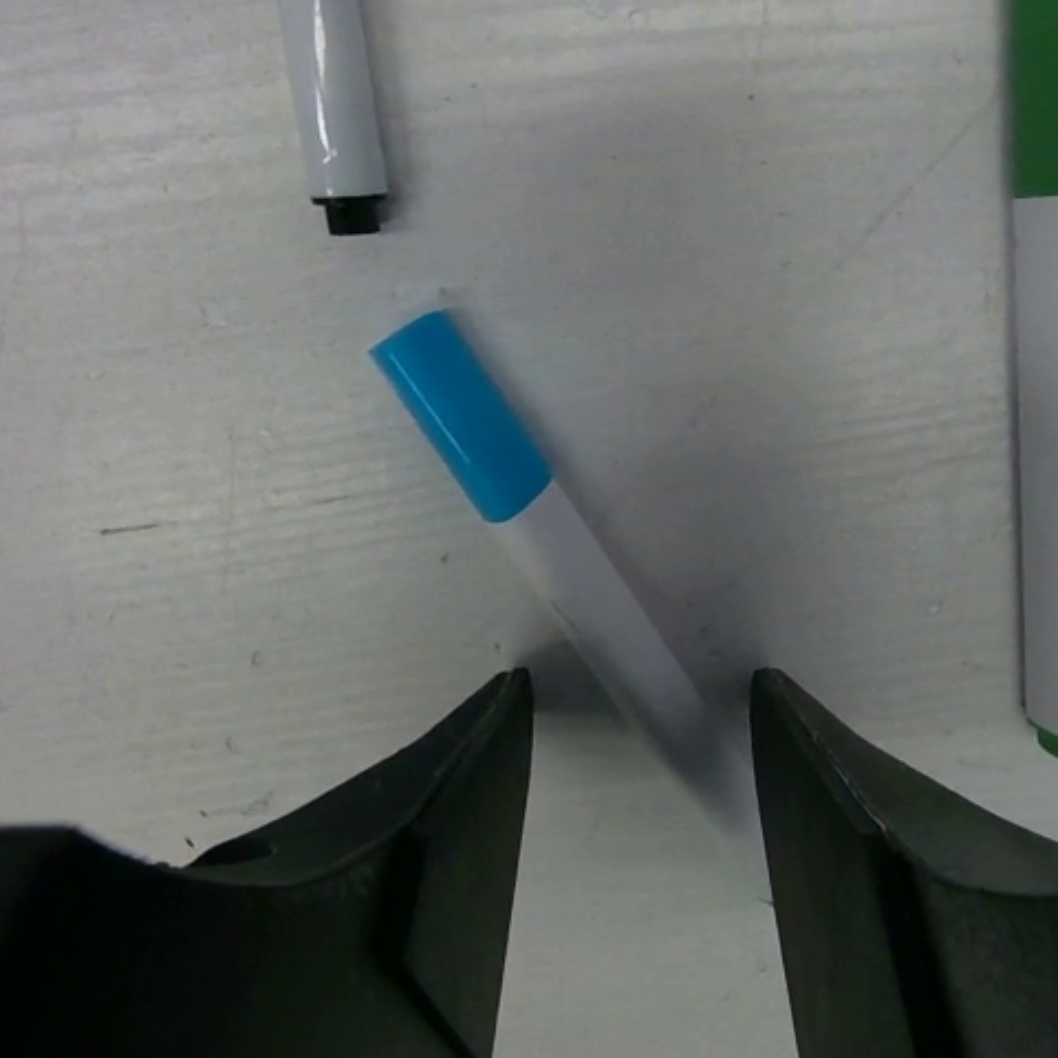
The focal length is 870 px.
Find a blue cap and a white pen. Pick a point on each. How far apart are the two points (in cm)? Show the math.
Blue cap: pixel (439, 380), depth ~ 12.3 cm
White pen: pixel (336, 142), depth ~ 11.2 cm
Offset in the image plane ~ 3.1 cm
Depth offset = 12.3 - 11.2 = 1.1 cm
Straight-line distance = sqrt(offset in the image plane**2 + depth offset**2) = sqrt(3.1**2 + 1.1**2) = 3.3 cm
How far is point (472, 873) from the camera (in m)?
0.094
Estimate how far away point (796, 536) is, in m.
0.141
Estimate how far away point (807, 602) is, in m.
0.146
